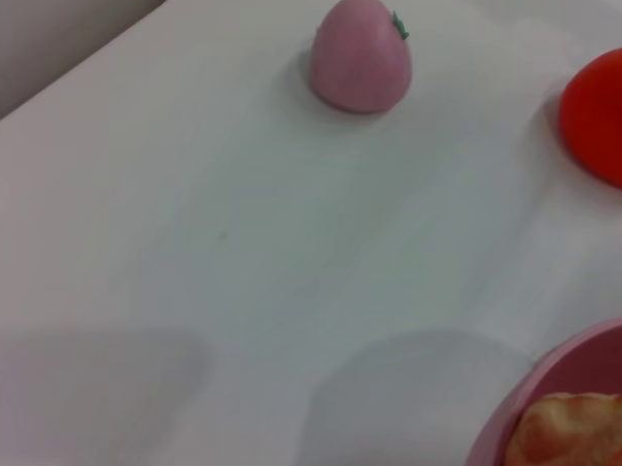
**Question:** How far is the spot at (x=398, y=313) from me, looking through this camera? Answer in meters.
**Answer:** 0.311 meters.

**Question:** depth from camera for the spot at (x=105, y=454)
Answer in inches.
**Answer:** 10.1 inches.

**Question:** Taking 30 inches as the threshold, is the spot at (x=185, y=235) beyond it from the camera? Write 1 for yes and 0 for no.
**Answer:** 0

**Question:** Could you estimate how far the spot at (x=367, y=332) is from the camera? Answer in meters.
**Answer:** 0.303 meters.

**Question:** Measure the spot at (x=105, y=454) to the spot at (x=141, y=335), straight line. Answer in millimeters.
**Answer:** 53 millimeters.

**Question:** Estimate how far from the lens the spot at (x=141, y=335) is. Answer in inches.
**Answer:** 11.2 inches.

